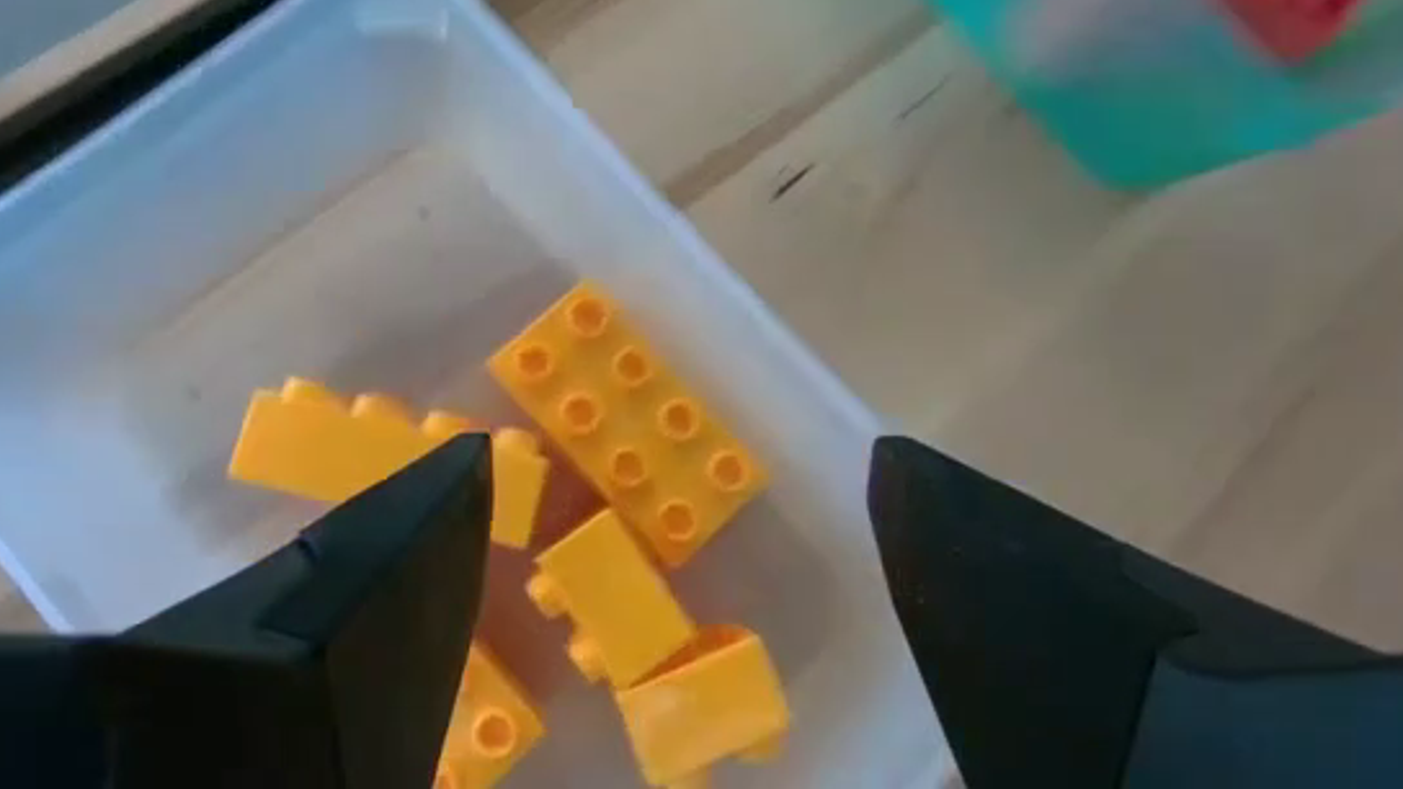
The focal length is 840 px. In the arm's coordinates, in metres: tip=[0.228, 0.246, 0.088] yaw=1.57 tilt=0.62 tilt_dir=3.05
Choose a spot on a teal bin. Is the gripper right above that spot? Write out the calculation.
Teal bin: pixel (1130, 68)
Spot straight below the gripper: (643, 513)
Offset right in the picture ≈ 0.122 m
Offset up in the picture ≈ 0.106 m
Picture right, in the arm's axes = (cos(yaw), sin(yaw)) = (cos(1.57), sin(1.57)) = (0.001, 1.000)
Picture up, in the arm's axes = (-sin(yaw), cos(yaw)) = (-1.000, 0.001)
Move = offset right · picture right + offset up · picture up = 0.122 · (0.001, 1.000) + 0.106 · (-1.000, 0.001) = (-0.106, 0.122) m
Goal = tip + move = (0.228, 0.246) + (-0.106, 0.122) = (0.122, 0.368) m
Length of the move = √((-0.106)² + 0.122²) = 0.162 m
Lined up (within 0.02 m)? 0.162 ≥ 0.02, so no
